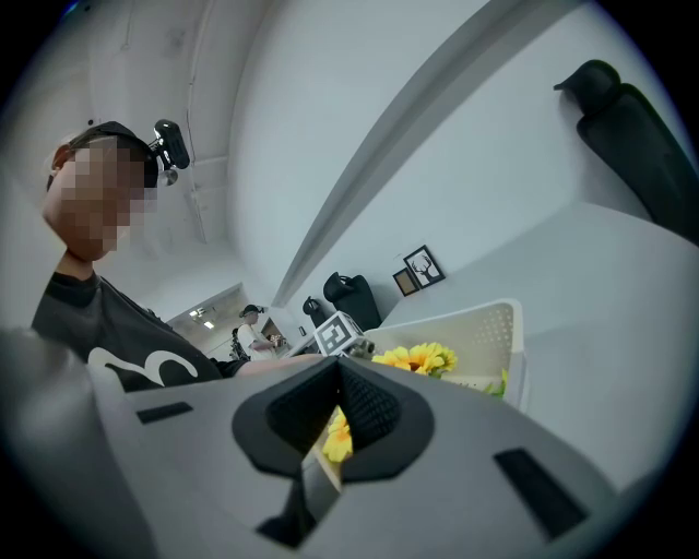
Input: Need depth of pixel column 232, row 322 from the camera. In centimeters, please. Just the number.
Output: 438.4
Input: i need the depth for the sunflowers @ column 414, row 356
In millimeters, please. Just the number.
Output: 179
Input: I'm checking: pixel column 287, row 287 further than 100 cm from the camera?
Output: yes
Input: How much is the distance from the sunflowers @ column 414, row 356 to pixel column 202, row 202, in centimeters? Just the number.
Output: 265.1
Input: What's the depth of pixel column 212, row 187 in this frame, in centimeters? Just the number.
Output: 155.7
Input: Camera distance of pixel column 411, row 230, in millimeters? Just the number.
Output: 784
